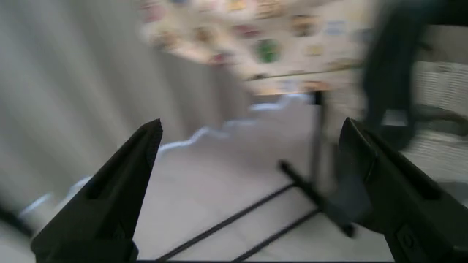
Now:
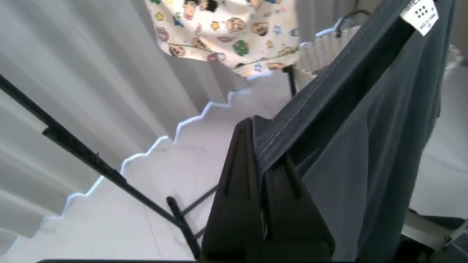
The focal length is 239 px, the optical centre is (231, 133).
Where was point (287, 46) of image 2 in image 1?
[343, 56]
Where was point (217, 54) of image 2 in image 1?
[227, 55]
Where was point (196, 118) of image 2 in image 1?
[183, 144]
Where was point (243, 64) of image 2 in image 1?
[263, 77]
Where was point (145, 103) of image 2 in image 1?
[123, 113]
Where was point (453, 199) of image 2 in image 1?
out of view
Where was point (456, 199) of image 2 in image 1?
out of view
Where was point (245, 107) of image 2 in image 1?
[247, 142]
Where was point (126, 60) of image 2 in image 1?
[108, 55]
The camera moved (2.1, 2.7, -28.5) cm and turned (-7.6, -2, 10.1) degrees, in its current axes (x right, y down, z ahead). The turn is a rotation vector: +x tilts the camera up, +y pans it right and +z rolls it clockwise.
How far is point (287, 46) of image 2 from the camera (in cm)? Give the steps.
In image 1: (343, 56)
Lens distortion: small
Corrected for the turn = (343, 56) rotated by (7.6, 2, -10.1) degrees = (341, -4)
Shift in x = 341 - 287 = 54 px
Pixels from centre = 341 - 231 = 110 px
Depth = (focal length × move right - pixels from centre × move ahead) / shift = (239 × 2.1 - 110 × (-28.5)) / 54 = (501.9 - (-3135)) / 54 = 3636.9 / 54 = 67.4 cm
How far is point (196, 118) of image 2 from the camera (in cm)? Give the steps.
In image 1: (183, 144)
Lens distortion: small
Corrected for the turn = (183, 144) rotated by (7.6, 2, -10.1) degrees = (191, 120)
Shift in x = 191 - 196 = -5 px, too small to triangulate
Depth by eye ≈ 155.1 cm
